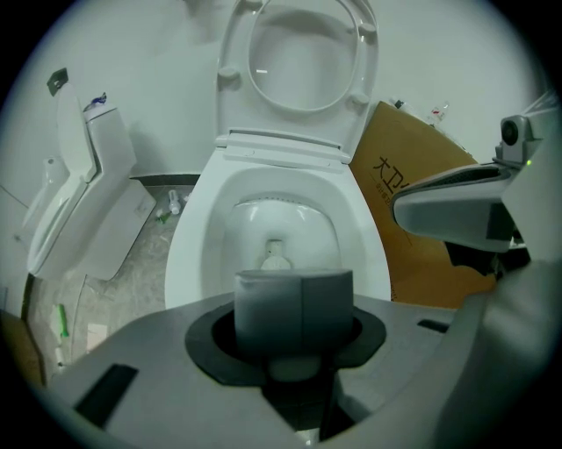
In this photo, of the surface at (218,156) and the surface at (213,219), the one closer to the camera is the surface at (213,219).
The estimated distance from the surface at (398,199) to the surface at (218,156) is 34.6 cm.
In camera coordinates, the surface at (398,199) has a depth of 7.0 cm.
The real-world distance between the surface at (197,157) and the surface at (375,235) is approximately 88.6 cm.
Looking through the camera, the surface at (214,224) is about 20.5 cm away.
